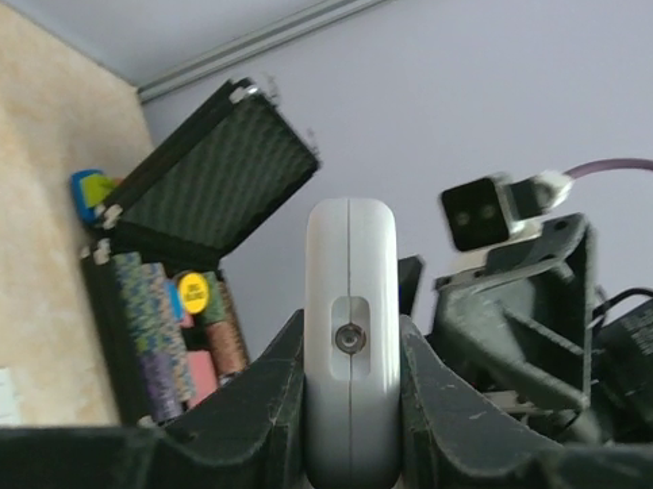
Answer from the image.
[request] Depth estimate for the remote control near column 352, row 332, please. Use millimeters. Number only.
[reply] 101
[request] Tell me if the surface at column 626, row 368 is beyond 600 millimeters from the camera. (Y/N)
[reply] N
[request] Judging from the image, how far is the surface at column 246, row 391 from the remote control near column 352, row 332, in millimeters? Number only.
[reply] 20
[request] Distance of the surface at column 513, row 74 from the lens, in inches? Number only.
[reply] 33.4
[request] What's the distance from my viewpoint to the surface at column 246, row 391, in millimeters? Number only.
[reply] 94
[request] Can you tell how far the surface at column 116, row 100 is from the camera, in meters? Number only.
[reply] 0.818
